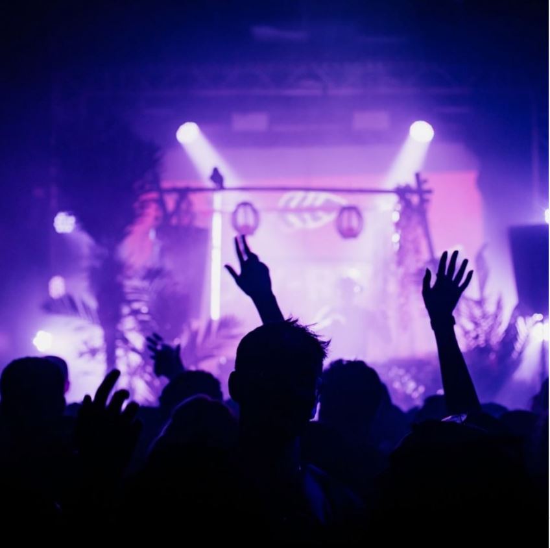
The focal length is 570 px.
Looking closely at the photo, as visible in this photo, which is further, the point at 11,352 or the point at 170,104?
the point at 170,104

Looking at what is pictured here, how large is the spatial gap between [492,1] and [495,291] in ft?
19.5

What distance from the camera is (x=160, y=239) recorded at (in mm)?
10414

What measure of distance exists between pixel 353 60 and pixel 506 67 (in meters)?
3.20

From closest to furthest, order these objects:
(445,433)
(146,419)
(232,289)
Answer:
(445,433) → (146,419) → (232,289)

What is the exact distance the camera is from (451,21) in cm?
1144

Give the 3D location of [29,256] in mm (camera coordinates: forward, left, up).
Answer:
(10719, 4604, 322)

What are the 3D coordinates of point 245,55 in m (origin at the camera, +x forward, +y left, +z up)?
(12.85, 0.66, 4.91)

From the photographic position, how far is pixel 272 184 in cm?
1385

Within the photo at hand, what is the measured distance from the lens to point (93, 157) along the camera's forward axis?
9297 millimetres

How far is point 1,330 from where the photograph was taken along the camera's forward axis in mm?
10828

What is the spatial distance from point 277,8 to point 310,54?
4.28 feet

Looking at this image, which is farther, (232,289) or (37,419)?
(232,289)

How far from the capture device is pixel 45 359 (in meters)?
2.84

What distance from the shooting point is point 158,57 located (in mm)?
12859

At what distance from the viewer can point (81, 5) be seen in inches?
429

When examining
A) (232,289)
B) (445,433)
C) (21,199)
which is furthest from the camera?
(232,289)

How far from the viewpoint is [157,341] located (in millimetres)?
4148

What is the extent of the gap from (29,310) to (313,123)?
749cm

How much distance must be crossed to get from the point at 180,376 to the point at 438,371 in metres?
7.50

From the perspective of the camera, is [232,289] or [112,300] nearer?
[112,300]

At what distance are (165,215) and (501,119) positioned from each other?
26.9ft

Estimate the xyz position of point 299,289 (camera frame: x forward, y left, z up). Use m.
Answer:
(12.93, -0.55, -0.34)
